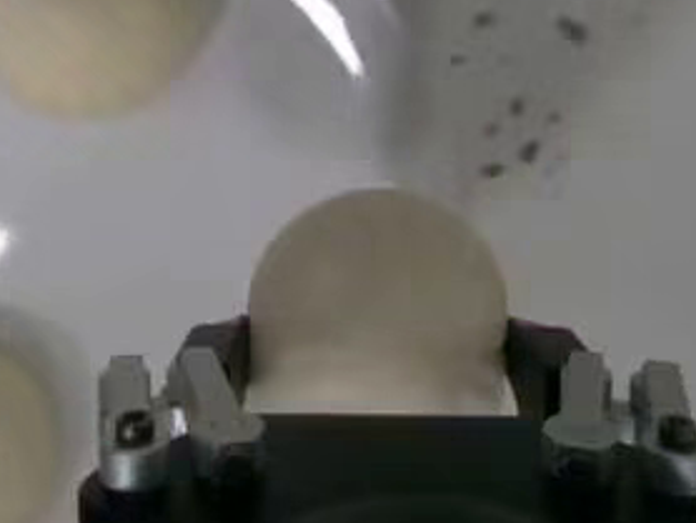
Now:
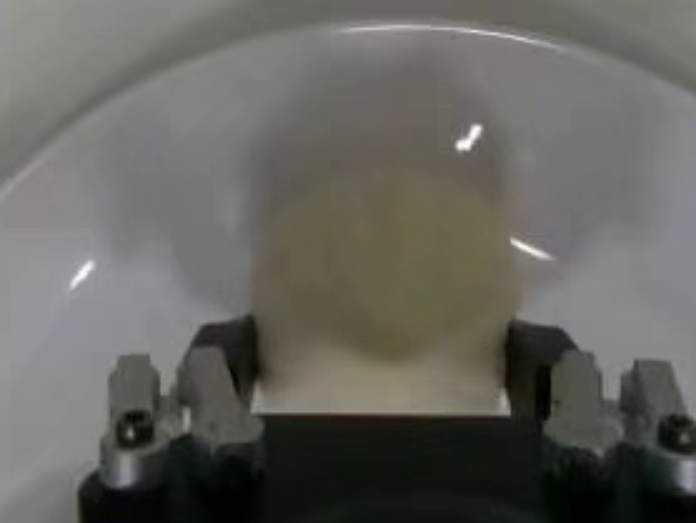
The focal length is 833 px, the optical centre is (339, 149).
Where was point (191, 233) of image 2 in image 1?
out of view
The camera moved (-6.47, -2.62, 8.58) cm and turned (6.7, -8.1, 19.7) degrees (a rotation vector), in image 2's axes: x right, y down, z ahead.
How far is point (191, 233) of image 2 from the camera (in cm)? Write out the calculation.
In image 1: out of view, so can't triangulate
Depth by eye ≈ 23.5 cm
